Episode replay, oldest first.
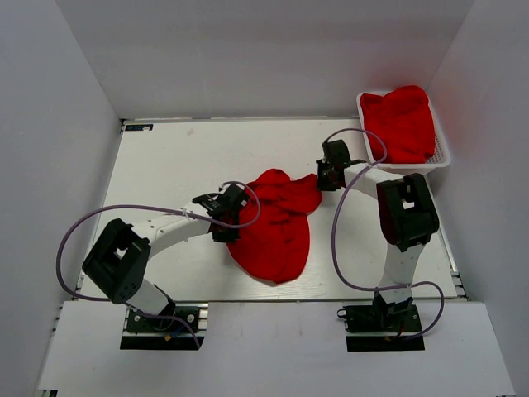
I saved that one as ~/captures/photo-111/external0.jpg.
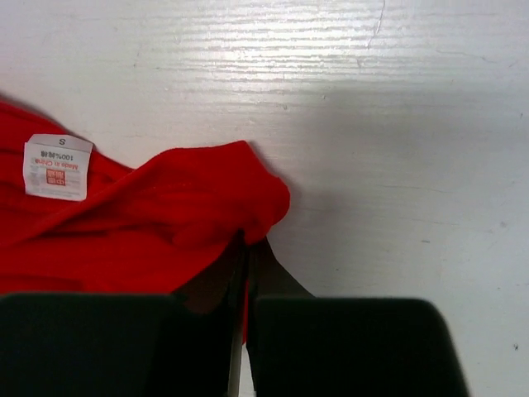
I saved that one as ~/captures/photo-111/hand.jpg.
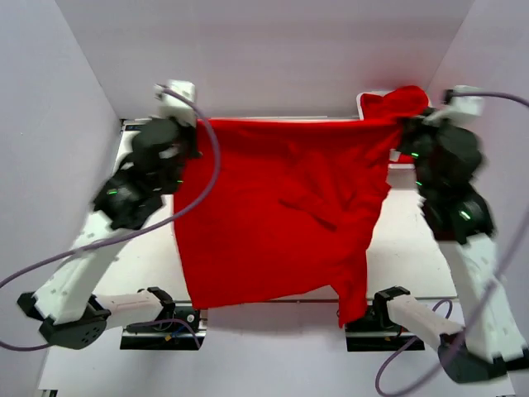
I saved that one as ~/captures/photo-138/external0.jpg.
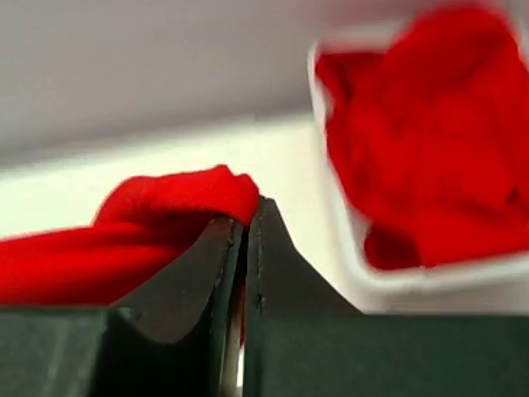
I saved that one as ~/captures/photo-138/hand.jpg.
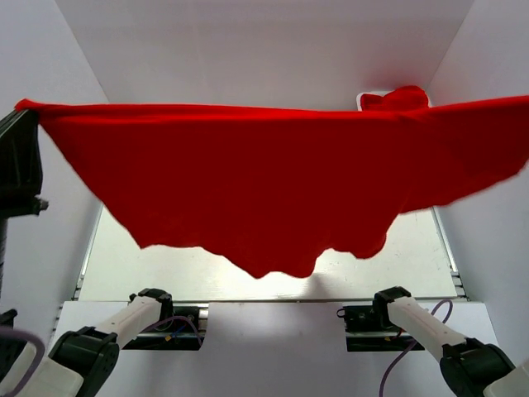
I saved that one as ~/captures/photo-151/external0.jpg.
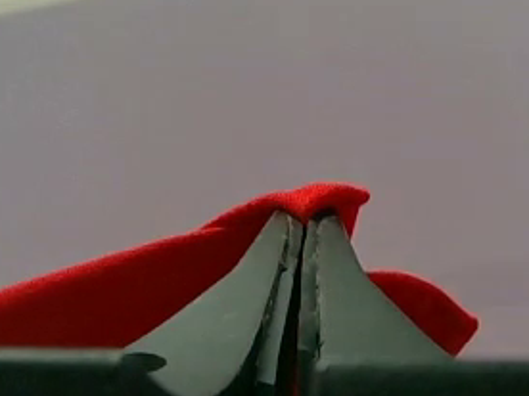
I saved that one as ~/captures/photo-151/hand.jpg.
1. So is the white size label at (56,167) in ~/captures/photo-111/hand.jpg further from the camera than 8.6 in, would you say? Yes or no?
No
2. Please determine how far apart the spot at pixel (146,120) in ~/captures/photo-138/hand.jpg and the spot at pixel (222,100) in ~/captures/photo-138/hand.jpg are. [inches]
About 4.4 in
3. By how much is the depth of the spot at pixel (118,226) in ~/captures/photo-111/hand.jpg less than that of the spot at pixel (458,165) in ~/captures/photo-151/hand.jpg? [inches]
26.3 in
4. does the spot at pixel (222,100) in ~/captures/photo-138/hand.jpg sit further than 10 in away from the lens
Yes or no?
Yes
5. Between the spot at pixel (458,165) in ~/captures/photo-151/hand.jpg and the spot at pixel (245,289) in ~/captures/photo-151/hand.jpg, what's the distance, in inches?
About 29.5 in
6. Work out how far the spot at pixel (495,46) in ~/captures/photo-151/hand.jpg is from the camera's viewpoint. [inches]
About 31.0 in
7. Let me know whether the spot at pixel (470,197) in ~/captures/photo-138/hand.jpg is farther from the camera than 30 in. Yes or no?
No
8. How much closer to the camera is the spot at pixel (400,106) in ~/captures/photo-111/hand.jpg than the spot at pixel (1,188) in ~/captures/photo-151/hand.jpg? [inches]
32.2 in
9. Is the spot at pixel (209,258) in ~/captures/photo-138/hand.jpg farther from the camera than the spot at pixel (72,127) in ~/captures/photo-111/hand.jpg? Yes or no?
No
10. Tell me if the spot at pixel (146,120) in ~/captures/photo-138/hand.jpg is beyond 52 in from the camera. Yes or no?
No
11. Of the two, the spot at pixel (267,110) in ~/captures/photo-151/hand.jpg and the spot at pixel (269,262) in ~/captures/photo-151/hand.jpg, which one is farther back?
The spot at pixel (267,110) in ~/captures/photo-151/hand.jpg
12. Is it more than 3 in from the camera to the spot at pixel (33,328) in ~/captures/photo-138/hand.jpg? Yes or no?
No
